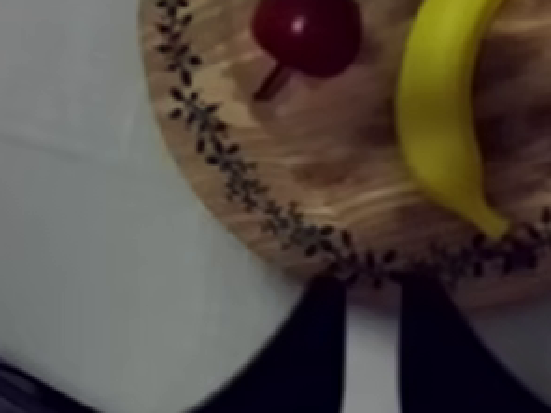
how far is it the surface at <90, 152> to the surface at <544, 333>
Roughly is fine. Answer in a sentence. Going straight from the surface at <90, 152> to the surface at <544, 333> covers 261 mm.
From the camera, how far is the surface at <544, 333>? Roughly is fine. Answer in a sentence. Measured from the camera, the surface at <544, 333> is 308 mm away.
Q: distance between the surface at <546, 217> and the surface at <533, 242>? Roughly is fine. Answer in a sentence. The direct distance between the surface at <546, 217> and the surface at <533, 242> works out to 12 mm.
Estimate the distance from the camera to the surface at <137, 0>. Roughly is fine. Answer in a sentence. The image puts the surface at <137, 0> at a depth of 392 mm.
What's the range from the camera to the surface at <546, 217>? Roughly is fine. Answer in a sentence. In camera coordinates, the surface at <546, 217> has a depth of 297 mm.
